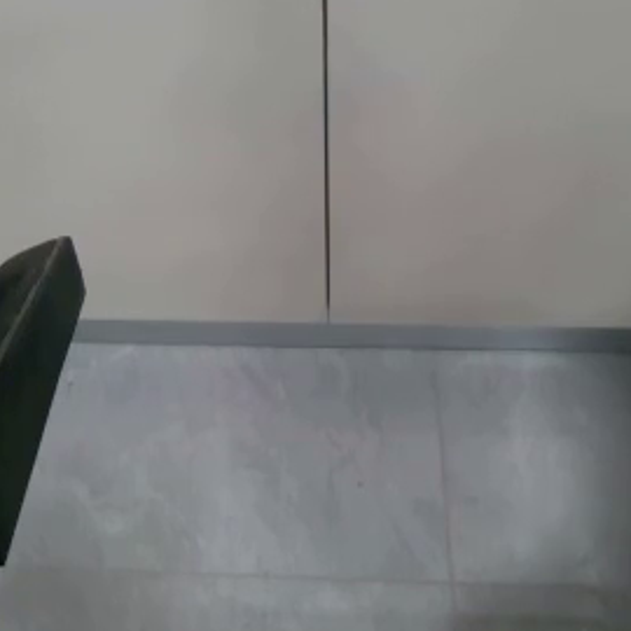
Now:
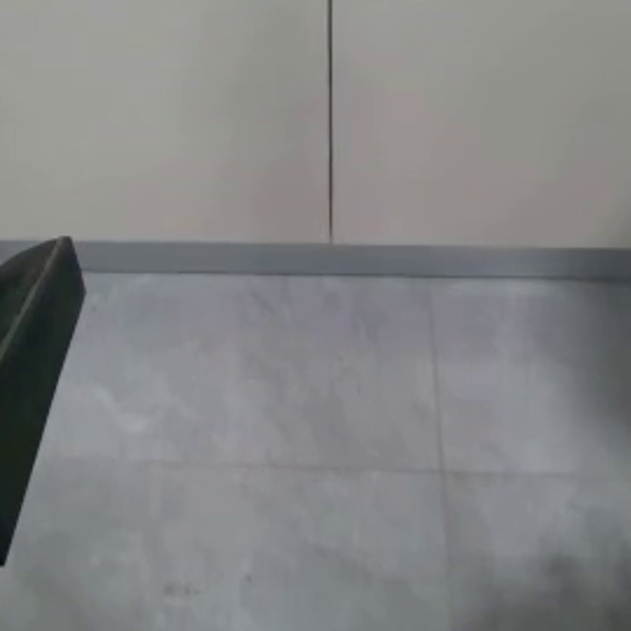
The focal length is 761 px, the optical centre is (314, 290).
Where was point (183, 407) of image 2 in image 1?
[166, 504]
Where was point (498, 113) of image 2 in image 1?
[517, 195]
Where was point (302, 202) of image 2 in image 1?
[296, 283]
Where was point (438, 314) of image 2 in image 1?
[446, 394]
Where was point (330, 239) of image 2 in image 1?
[327, 315]
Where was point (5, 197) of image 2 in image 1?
out of view
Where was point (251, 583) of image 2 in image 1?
out of view
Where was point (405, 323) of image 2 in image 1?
[410, 405]
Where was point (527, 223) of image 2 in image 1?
[545, 305]
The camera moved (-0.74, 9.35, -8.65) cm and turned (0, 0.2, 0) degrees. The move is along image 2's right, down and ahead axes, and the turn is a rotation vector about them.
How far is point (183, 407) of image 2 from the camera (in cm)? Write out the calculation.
Match in image 1: (166, 504)
Lens distortion: small
Without the rotation = (166, 504) rotated by (0, -0.2, 0) degrees = (163, 504)
Disparity in y = 504 - 407 = 97 px
Pixels from centre = 504 - 290 = 214 px
Depth = (focal length * move down - pixels from centre * move ahead) / disparity = (761 * 9.35 - 214 * (-8.65)) / 97 = (7115.35 - (-1851.1)) / 97 = 8966.45 / 97 = 92.4 cm
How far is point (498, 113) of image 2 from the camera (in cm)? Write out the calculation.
Match in image 1: (517, 195)
Lens distortion: small
Without the rotation = (517, 195) rotated by (0, -0.2, 0) degrees = (514, 195)
Disparity in y = 195 - 113 = 82 px
Pixels from centre = 195 - 290 = -95 px
Depth = (focal length * move down - pixels from centre * move ahead) / disparity = (761 * 9.35 - (-95) * (-8.65)) / 82 = (7115.35 - 821.75) / 82 = 6293.6 / 82 = 76.8 cm
